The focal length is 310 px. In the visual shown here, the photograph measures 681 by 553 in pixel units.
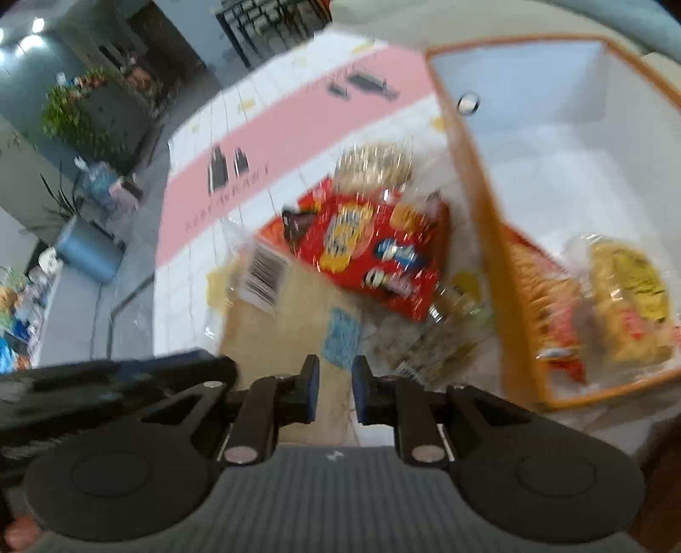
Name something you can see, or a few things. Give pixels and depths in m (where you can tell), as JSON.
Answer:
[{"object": "orange box", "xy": [480, 221]}, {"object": "blue bin", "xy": [85, 251], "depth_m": 1.333}, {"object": "barcode", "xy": [265, 277]}, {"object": "red snack bag", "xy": [365, 251], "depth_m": 0.231}]

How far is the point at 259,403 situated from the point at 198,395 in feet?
0.06

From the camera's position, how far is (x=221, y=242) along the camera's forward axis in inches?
15.54

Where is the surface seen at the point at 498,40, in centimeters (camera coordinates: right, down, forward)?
(14.7, -22.2, 19.2)

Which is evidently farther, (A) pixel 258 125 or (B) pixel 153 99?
(B) pixel 153 99

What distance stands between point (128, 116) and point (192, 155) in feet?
10.23

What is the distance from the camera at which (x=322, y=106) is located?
470 millimetres

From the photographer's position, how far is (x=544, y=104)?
0.24 m

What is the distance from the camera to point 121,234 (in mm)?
1750

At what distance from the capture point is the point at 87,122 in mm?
1881

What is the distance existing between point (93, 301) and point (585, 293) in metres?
1.99

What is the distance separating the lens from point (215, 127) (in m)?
0.66

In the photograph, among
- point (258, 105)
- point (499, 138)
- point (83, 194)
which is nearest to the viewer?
point (499, 138)

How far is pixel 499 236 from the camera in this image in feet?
0.40

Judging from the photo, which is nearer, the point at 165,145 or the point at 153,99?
the point at 165,145

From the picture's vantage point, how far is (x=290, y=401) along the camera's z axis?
0.09m

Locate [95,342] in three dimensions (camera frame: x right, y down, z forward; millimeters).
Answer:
(-1239, 281, 1300)

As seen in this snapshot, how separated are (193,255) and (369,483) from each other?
0.42m
